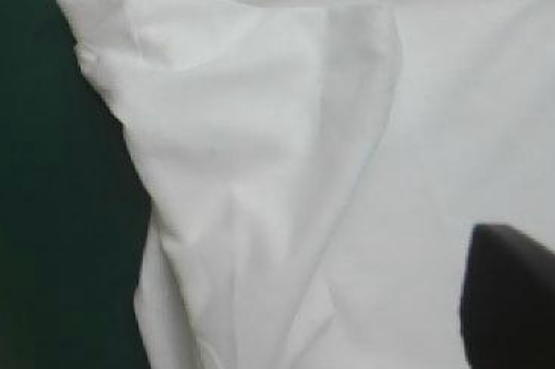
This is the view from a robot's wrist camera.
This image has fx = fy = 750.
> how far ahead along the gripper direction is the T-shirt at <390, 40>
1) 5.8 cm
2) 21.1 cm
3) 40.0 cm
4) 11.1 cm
2
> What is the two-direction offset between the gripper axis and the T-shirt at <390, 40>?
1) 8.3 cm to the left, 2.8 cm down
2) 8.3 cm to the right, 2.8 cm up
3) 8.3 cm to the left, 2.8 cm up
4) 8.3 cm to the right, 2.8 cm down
4
